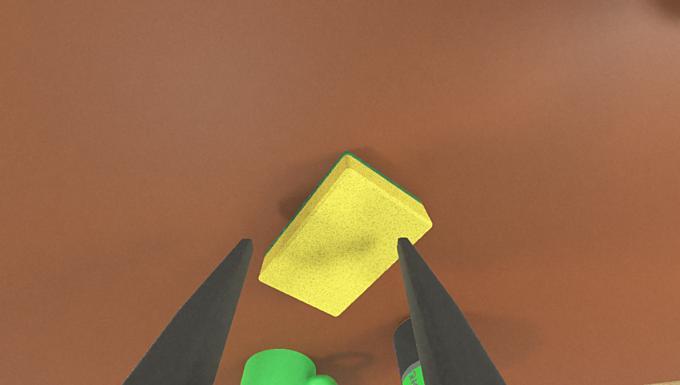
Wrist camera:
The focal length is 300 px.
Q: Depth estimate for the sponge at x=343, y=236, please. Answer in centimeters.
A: Somewhere near 19.2 centimeters.
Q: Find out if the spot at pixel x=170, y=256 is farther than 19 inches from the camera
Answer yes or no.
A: No.
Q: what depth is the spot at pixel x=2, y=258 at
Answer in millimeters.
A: The camera is 233 millimeters from the spot at pixel x=2, y=258.
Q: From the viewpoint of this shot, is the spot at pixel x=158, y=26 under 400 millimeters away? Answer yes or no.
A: Yes.
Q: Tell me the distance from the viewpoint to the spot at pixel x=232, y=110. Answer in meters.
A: Close to 0.183 meters.
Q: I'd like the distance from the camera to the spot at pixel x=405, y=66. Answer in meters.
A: 0.173 meters.
